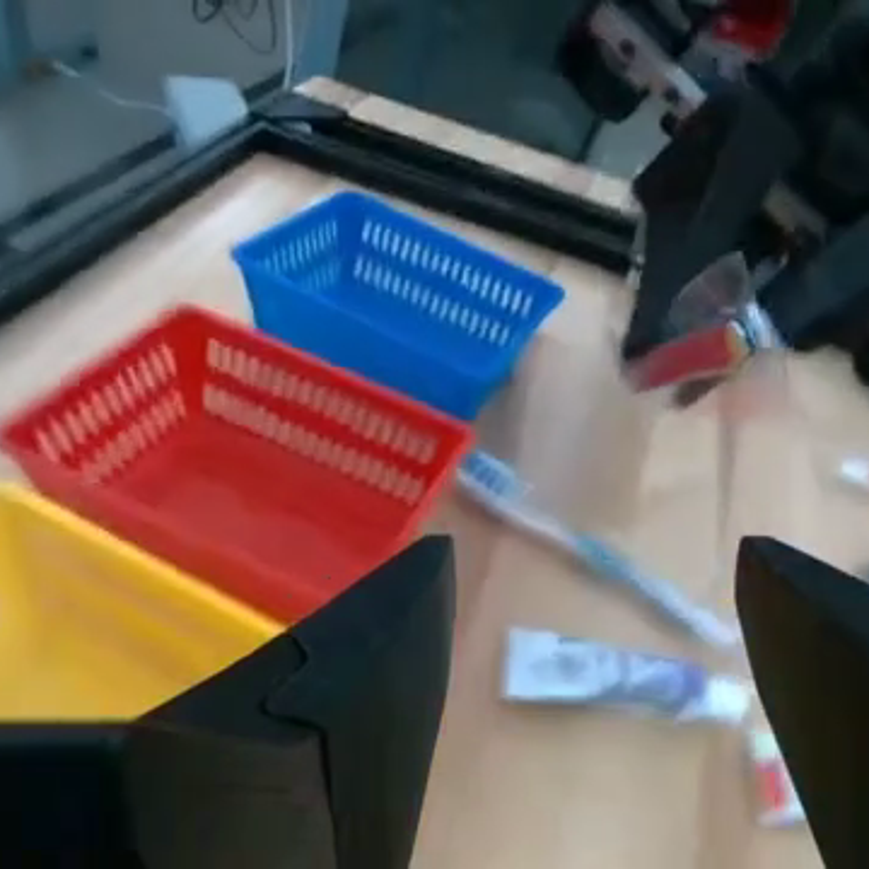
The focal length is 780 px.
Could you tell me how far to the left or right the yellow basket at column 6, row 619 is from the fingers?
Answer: left by 20.0 centimetres
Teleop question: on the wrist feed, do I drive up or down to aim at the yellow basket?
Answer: down
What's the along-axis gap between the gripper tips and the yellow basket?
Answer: ~14.3 centimetres
